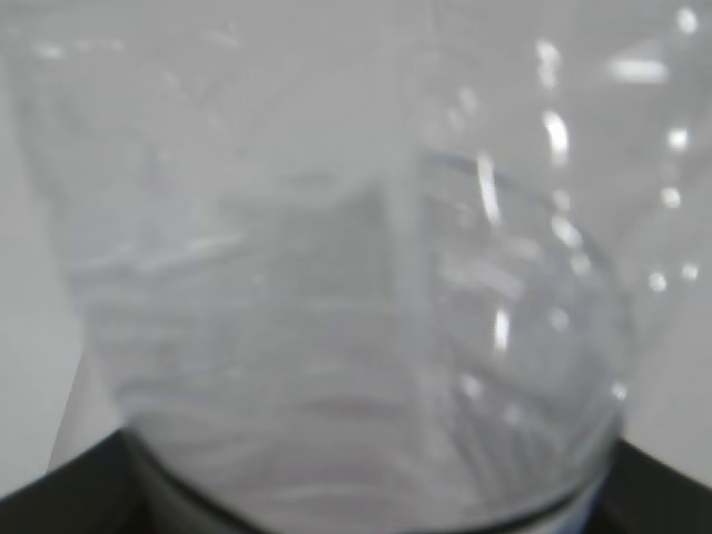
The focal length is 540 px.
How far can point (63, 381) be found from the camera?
38.5 centimetres

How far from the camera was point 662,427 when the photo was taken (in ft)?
1.154

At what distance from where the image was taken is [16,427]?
0.376 m

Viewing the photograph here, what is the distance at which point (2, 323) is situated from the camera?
392 millimetres

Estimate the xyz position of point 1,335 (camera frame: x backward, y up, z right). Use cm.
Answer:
(-38.9, -6.2, -25.2)

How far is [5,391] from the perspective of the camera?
38.0cm

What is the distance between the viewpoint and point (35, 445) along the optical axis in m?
0.373

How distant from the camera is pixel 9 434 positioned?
1.232 feet

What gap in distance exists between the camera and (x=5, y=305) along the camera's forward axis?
1.296 feet

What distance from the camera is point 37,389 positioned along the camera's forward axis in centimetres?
38.2
